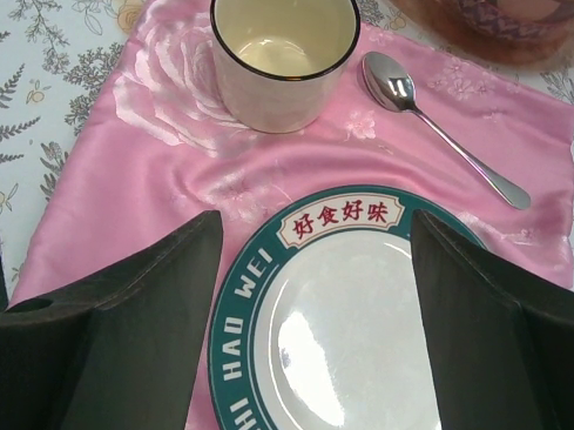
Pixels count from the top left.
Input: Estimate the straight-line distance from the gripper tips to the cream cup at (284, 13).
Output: 21.5 centimetres
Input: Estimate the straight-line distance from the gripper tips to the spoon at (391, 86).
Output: 22.3 centimetres
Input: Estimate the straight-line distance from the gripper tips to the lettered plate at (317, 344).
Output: 16.5 centimetres
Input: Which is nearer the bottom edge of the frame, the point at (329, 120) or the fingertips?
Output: the fingertips
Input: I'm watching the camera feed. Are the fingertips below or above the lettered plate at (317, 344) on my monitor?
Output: above
